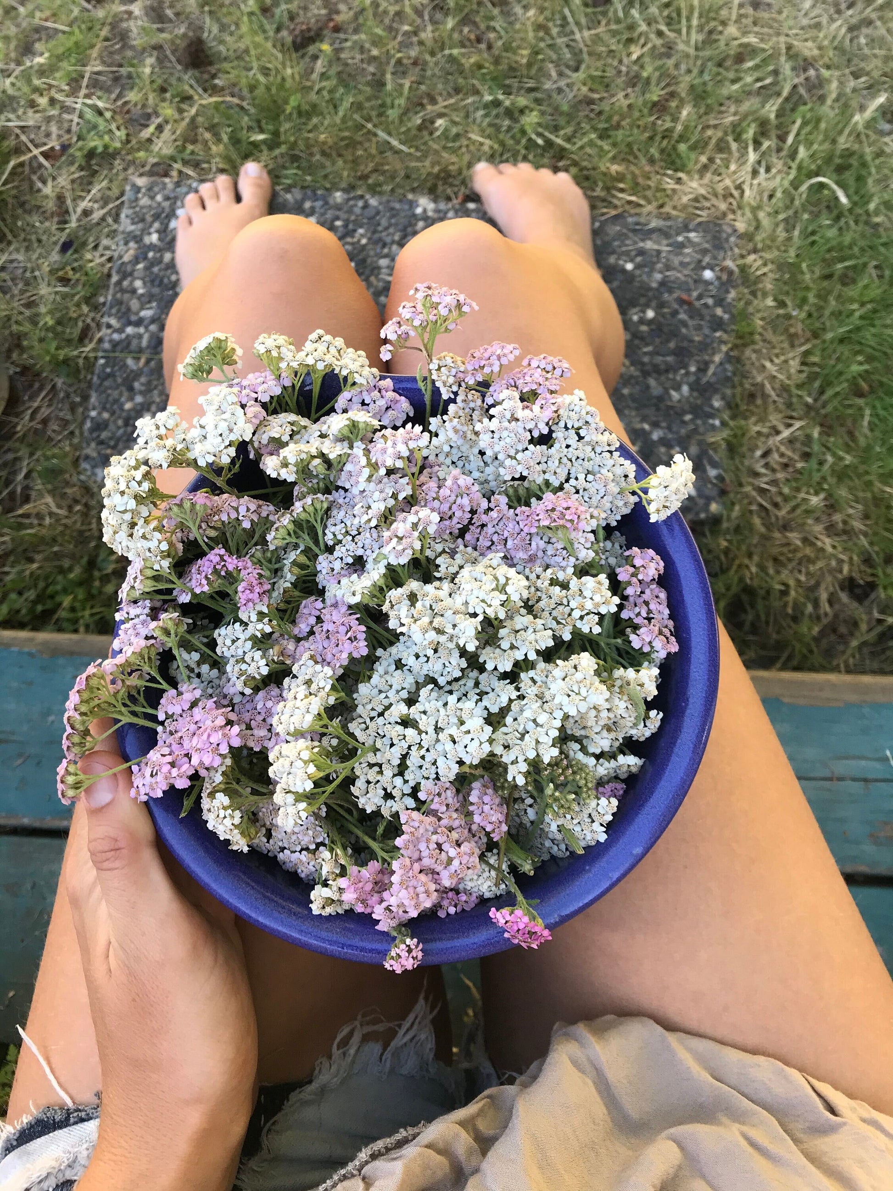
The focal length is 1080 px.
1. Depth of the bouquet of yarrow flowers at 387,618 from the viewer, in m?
In this image, the depth of the bouquet of yarrow flowers at 387,618 is roughly 0.489 m.
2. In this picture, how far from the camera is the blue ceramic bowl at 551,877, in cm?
The blue ceramic bowl at 551,877 is at a depth of 47.4 cm.
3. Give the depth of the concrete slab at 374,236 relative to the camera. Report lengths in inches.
From the viewpoint of this photo, the concrete slab at 374,236 is 35.4 in away.
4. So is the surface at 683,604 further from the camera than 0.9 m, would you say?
no
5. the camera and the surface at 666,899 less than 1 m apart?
yes
